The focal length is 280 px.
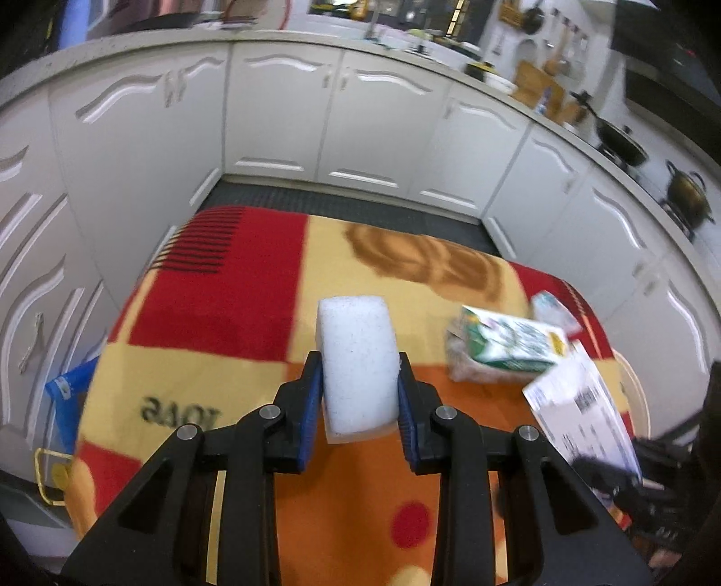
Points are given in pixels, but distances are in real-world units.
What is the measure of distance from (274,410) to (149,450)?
0.404 ft

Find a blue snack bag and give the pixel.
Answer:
[67,397]

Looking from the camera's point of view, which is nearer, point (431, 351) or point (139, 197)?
point (431, 351)

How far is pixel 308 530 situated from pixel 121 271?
2.200 feet

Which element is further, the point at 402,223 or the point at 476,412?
the point at 402,223

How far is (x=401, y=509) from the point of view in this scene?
5.11 inches

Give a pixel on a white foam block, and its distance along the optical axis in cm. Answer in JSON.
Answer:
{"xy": [355, 355], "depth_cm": 10.3}

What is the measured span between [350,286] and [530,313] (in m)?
0.21

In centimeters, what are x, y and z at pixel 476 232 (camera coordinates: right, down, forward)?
(65.3, -33.9, 138.6)

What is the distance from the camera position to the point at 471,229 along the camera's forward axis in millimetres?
1397

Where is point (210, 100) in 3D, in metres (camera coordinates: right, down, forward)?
(-0.534, -0.708, 0.722)

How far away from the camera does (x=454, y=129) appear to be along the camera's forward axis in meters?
1.02

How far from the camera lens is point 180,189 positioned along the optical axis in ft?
2.39

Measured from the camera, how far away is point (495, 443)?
6.4 cm

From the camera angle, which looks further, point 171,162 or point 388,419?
point 171,162

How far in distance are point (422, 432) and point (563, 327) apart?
26.8cm

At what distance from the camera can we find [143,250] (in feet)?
1.89

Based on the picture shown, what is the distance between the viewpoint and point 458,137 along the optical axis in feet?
3.44

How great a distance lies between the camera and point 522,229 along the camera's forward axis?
1.08 metres

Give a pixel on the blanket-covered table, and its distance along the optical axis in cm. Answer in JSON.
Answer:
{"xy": [216, 315], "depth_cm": 18.7}
